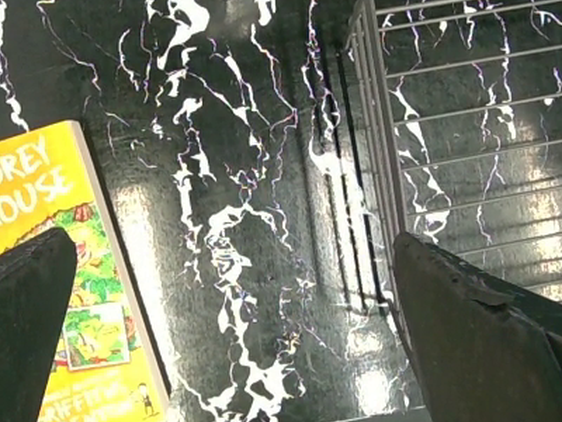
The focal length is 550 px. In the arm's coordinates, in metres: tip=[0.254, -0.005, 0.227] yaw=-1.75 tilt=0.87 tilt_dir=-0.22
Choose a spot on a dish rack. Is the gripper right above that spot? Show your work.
Dish rack: at (520, 34)
Spot straight below the gripper: (223, 201)
Offset right in the image ≈ 0.203 m
Offset up in the image ≈ 0.117 m
Image right, in the arm's axes = (cos(yaw), sin(yaw)) = (cos(-1.75), sin(-1.75)) = (-0.178, -0.984)
Image up, in the arm's axes = (-sin(yaw), cos(yaw)) = (0.984, -0.178)
Move = offset right * image right + offset up * image up = 0.203 * (-0.178, -0.984) + 0.117 * (0.984, -0.178) = (0.079, -0.221) m
New position = tip + move = (0.254, -0.005) + (0.079, -0.221) = (0.333, -0.226) m
Distance to move = sqrt(0.079^2 + (-0.221)^2) = 0.235 m
Lined up (within 0.02 m)? 0.235 >= 0.02, so no
